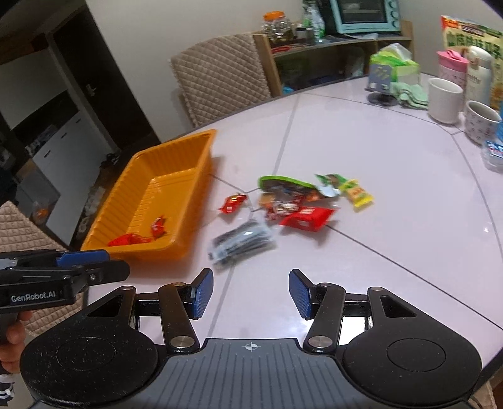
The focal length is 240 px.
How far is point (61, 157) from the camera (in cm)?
177.6
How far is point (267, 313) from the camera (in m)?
0.250
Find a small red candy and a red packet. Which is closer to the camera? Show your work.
Small red candy: pixel (233, 202), depth ~ 35.2 cm
Red packet: pixel (310, 219), depth ~ 27.5 cm
Comparison: 27.5 < 35.2
Closer to the camera: red packet
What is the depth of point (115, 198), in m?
0.409
